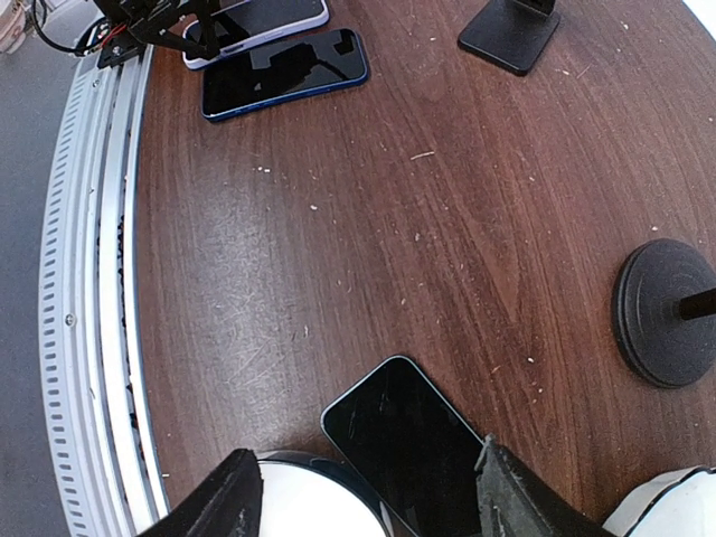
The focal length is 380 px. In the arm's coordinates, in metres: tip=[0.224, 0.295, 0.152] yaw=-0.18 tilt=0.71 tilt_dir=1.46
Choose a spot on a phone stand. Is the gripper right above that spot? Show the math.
Phone stand: at (665, 290)
Going straight down, the gripper lands at: (383, 419)
Offset right in the picture ~ 0.205 m
Offset up in the picture ~ 0.067 m
Picture right, in the arm's axes = (cos(yaw), sin(yaw)) = (cos(-0.18), sin(-0.18)) = (0.984, -0.179)
Picture up, in the arm's axes = (-sin(yaw), cos(yaw)) = (0.179, 0.984)
Move = offset right * picture right + offset up * picture up = 0.205 * (0.984, -0.179) + 0.067 * (0.179, 0.984) = (0.214, 0.029) m
New position = tip + move = (0.224, 0.295) + (0.214, 0.029) = (0.438, 0.324) m
Distance to move = sqrt(0.214**2 + 0.029**2) = 0.216 m
Lined up (within 0.02 m)? 0.216 >= 0.02, so no
